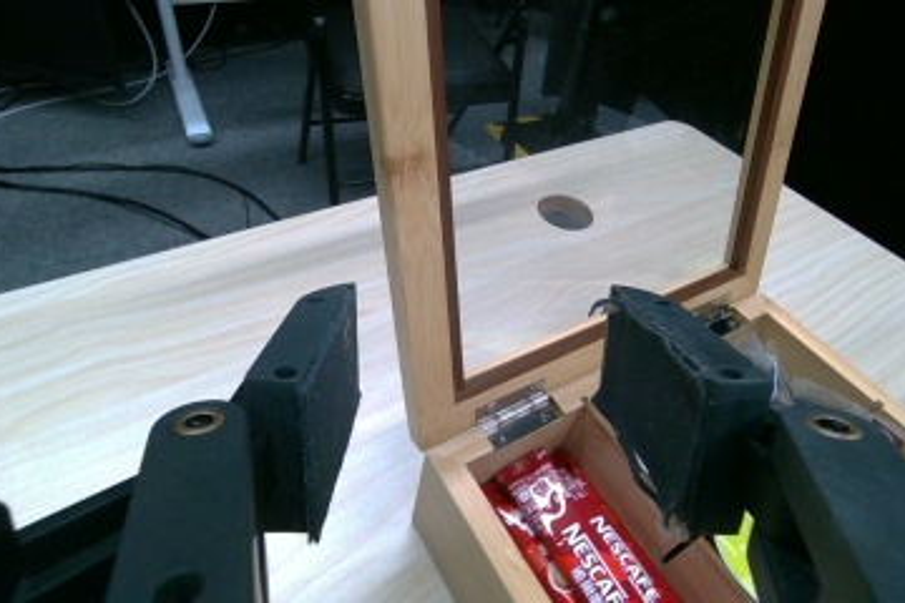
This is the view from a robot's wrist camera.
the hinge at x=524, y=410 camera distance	9.7in.
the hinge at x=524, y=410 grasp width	0.7in.
